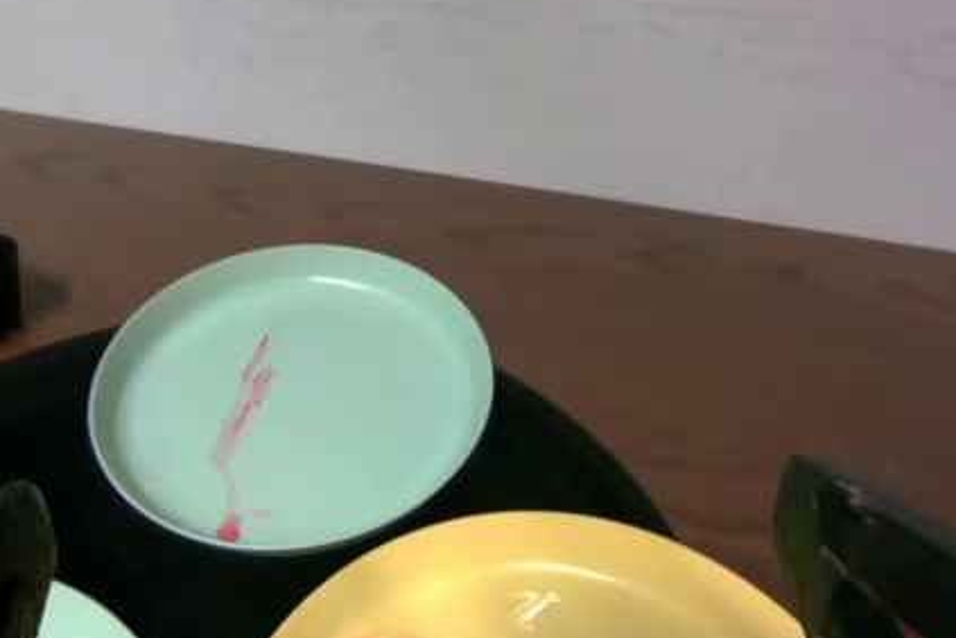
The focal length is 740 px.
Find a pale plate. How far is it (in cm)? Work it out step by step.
Pixel: (294, 381)
Endpoints: (91, 438), (488, 359)
Size in pixels = √((488 - 91)² + (438 - 359)²) = 405 px
Real size ≈ 17.9 cm
Depth = focal length × real size / size in pixels = 740 × 17.9 / 405 = 32.7 cm
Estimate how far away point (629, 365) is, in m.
0.408
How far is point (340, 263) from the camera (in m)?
0.400
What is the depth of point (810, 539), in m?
0.089
